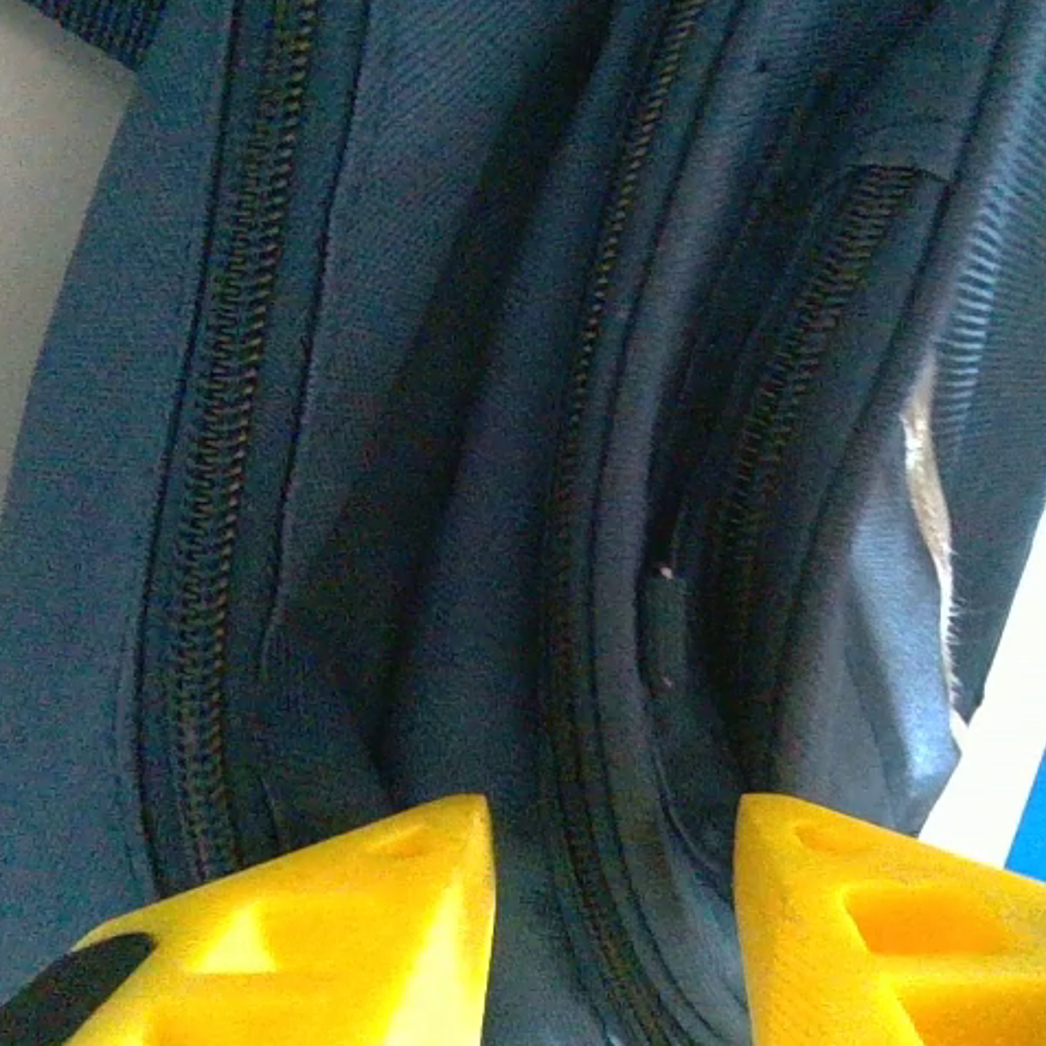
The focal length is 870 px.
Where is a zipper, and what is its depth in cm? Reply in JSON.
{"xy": [240, 288], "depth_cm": 8.4}
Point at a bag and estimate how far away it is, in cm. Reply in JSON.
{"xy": [538, 376], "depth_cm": 10.0}
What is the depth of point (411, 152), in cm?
8.8
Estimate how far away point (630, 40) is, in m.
0.096
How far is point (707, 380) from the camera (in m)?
0.102
